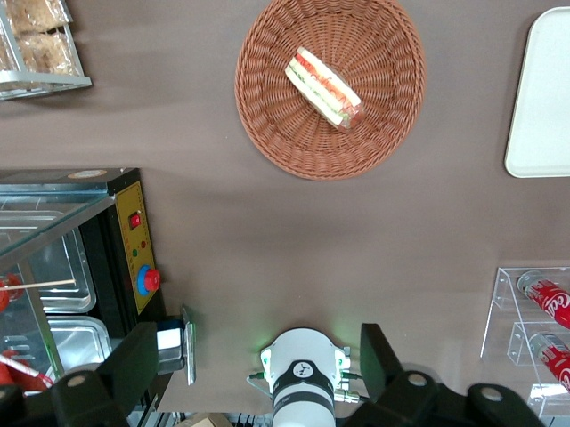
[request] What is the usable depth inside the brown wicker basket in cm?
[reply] approximately 4.7 cm
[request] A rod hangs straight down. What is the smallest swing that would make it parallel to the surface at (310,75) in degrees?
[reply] approximately 48°
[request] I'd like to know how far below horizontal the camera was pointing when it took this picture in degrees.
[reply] approximately 70°
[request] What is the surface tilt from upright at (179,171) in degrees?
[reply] approximately 90°
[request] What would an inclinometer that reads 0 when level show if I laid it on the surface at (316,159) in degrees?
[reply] approximately 46°
